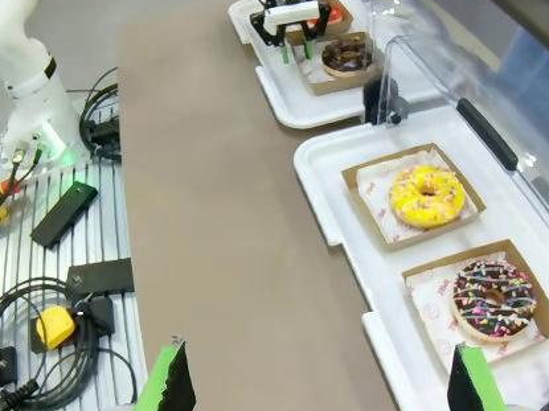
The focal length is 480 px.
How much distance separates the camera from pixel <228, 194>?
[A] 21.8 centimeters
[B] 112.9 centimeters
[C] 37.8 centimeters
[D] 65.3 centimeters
D
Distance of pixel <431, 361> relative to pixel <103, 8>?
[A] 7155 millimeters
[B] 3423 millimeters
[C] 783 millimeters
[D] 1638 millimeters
B
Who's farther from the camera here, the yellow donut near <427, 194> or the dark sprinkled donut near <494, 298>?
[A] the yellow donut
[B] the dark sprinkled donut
A
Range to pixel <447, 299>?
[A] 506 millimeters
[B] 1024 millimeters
A
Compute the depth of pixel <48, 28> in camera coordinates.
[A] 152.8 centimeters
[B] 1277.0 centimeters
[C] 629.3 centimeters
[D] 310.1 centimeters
D
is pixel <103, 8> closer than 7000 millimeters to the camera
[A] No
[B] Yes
B
